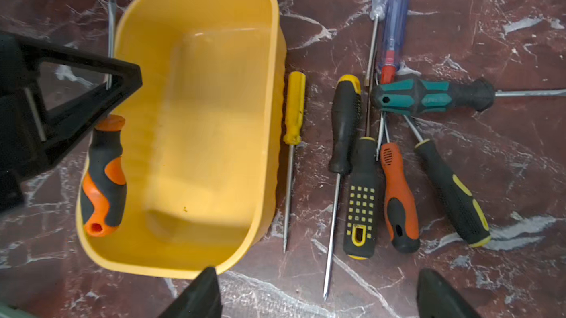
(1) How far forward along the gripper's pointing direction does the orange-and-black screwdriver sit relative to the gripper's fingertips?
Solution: 8.7 cm
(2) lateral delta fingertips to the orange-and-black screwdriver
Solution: 14.5 cm to the left
